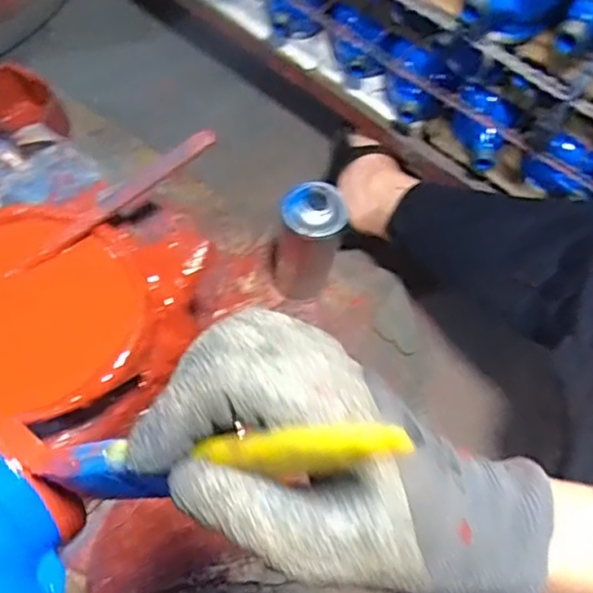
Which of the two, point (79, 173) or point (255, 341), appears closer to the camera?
point (255, 341)

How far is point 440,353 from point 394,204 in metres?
0.191

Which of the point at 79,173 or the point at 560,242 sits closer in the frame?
the point at 560,242

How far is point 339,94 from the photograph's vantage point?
77.8cm

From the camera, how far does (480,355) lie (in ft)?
2.426

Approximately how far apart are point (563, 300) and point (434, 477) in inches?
12.98

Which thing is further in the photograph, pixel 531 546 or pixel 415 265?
pixel 415 265

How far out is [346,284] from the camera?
77.7 cm

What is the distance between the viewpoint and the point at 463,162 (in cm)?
75.1

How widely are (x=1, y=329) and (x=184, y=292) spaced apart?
0.503ft

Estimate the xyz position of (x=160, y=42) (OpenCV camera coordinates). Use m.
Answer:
(-0.202, -0.378, 0.945)

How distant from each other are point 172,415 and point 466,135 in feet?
2.114

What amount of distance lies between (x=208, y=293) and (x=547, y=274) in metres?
0.393

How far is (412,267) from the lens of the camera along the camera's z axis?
2.541ft

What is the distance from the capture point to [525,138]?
643 millimetres

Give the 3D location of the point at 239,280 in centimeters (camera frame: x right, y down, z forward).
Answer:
(-6.8, -1.9, 76.6)

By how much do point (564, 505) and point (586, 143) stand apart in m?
0.514

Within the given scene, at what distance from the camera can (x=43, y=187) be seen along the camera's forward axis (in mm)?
559

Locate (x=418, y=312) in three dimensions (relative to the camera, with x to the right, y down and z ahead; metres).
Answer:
(0.148, 0.019, 0.771)

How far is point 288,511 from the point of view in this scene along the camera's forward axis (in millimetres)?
194

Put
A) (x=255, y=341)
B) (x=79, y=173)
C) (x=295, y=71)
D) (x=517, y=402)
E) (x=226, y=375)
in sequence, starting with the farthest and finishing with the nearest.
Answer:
(x=295, y=71)
(x=517, y=402)
(x=79, y=173)
(x=255, y=341)
(x=226, y=375)

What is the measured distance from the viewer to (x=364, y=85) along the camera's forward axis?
785 mm

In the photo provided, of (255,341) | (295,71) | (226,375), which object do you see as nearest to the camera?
(226,375)
